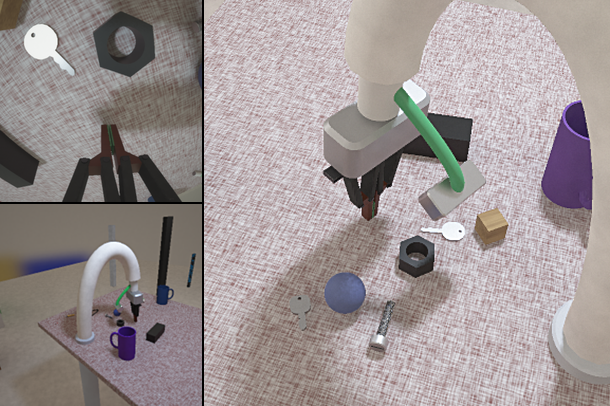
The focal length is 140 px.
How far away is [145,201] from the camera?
11.62 inches

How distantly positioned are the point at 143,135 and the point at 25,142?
0.142m

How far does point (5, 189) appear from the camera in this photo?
24.2cm

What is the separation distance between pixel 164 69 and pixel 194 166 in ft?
0.767

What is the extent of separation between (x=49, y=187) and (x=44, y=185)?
0.010m

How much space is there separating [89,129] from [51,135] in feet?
0.140

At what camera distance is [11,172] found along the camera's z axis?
0.124 metres

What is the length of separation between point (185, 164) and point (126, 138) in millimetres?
156

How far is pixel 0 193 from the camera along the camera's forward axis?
0.876ft

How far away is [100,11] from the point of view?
88 mm

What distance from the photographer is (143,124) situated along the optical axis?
144 millimetres

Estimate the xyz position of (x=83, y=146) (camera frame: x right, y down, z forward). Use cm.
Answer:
(-2.0, 5.3, 15.6)

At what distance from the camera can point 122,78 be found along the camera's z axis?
11.6 centimetres

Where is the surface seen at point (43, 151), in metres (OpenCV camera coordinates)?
(-0.073, 0.065, 0.159)

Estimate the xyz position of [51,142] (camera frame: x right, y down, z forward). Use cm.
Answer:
(-5.7, 4.8, 15.1)

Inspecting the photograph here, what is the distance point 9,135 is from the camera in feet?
0.470

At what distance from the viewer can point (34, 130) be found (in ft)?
0.461
